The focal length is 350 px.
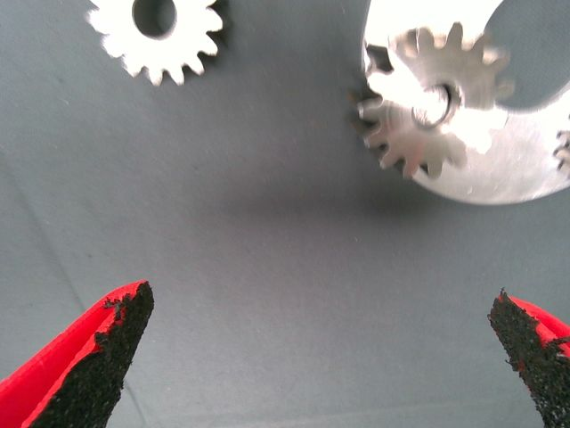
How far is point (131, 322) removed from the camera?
8.4cm

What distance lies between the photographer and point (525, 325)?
0.084 m

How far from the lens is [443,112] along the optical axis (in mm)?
118

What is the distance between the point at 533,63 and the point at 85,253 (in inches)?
9.15

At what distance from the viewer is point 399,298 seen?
0.686 feet

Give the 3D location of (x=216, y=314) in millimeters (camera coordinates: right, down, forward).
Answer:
(-45, 58, 210)

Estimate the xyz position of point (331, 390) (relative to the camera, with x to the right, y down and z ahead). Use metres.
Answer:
(0.030, 0.124, 0.251)

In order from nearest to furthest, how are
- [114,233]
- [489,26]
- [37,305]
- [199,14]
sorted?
[199,14]
[489,26]
[114,233]
[37,305]

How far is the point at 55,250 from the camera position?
18.4 cm

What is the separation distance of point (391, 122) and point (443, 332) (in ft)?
0.541

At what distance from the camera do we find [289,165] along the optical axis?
0.541 feet

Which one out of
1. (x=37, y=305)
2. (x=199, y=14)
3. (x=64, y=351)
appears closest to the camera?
(x=64, y=351)

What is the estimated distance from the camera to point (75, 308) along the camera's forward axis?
8.04 inches

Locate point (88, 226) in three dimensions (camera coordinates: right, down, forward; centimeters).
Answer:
(-10.4, 0.4, 17.7)

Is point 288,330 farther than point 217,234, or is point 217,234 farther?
point 288,330

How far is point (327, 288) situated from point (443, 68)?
0.432 feet

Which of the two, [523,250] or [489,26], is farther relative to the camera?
[523,250]

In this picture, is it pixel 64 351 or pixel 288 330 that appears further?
pixel 288 330

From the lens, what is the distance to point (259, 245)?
0.187m

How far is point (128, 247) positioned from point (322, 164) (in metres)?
0.111

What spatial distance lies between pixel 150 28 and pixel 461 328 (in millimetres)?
235

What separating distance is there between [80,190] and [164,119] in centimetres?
5.7

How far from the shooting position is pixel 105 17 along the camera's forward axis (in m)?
0.113
